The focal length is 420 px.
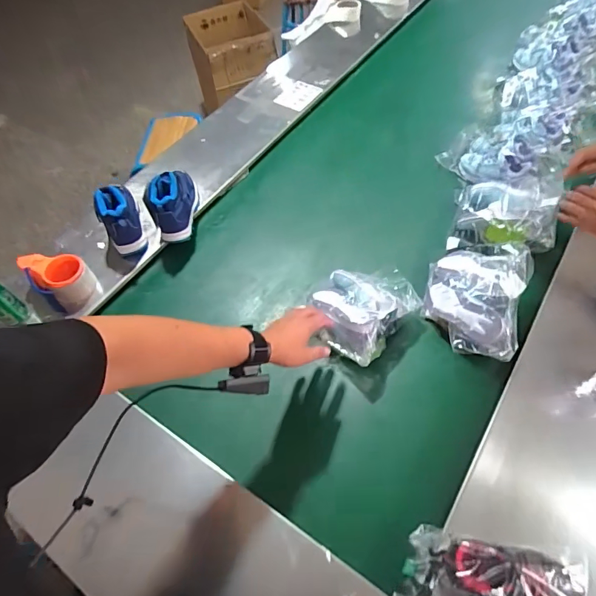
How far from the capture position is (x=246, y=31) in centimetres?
215.0

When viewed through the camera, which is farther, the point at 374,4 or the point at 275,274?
the point at 374,4

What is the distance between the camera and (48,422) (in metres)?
0.36

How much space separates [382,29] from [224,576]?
1717 millimetres

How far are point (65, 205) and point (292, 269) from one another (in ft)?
5.81

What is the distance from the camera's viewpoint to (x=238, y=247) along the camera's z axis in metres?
1.05

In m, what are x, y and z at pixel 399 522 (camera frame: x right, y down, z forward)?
(0.157, 0.347, 0.650)

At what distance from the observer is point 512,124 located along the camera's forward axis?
1114 mm

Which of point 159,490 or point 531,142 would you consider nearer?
point 159,490

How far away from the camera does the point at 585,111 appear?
44.64 inches

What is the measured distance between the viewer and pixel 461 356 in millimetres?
811

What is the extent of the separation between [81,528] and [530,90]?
59.11 inches

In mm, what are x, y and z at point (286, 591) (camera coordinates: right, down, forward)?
(-17, 431, 618)

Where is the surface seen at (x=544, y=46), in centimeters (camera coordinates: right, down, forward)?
(75.9, -77.4, 129.3)

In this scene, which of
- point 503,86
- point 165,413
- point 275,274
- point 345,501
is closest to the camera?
point 345,501

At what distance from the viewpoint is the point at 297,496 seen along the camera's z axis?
0.70 meters

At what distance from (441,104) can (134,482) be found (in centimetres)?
131.1

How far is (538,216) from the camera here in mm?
869

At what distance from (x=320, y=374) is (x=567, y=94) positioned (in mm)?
1054

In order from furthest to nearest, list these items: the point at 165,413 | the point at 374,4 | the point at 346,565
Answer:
the point at 374,4
the point at 165,413
the point at 346,565

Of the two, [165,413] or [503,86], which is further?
[503,86]

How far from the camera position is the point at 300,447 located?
2.486 feet

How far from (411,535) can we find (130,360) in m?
0.48
